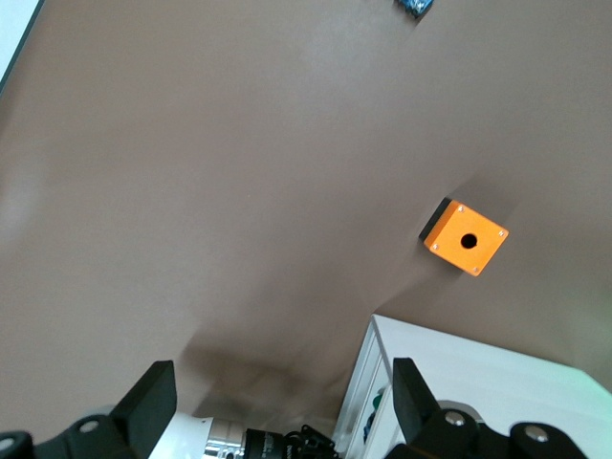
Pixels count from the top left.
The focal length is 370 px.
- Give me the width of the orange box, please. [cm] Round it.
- 10 cm
